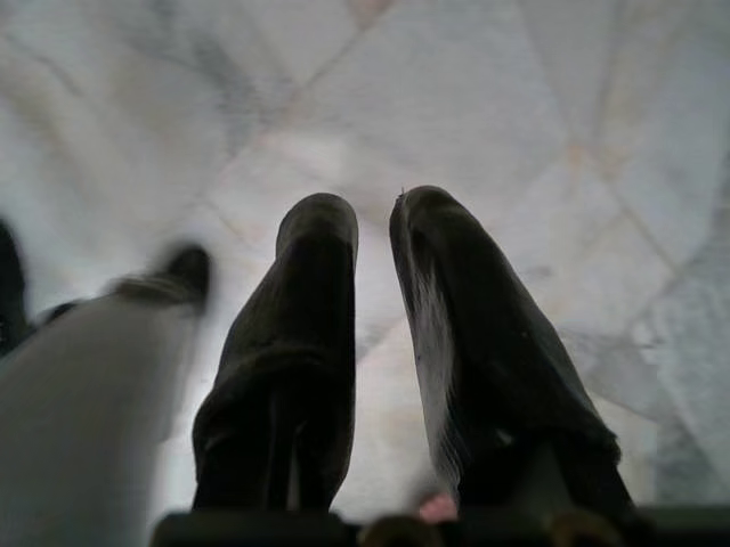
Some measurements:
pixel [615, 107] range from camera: 81.0 cm.
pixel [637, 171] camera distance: 82.1 cm.
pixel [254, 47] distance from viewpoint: 62.8 cm.
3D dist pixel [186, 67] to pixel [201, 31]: 5.2 cm.
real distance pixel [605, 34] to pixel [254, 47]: 60.6 cm.
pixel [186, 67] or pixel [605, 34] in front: Pixel [186, 67].
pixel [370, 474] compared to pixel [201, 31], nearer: Pixel [201, 31].
